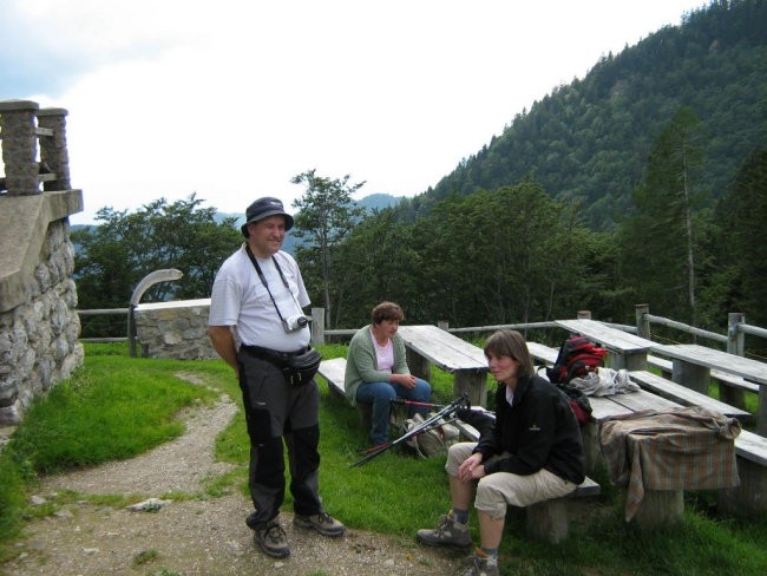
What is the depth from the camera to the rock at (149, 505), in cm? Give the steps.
Edges: (129, 505), (168, 505)
True size parallel to the image plane ≈ 24.3 cm
Size in the image = 168 - 129 = 39 px
Focal length ≈ 660 px
Depth = focal length × true size / size in the image = 660 × 24.3 / 39 = 411.2 cm
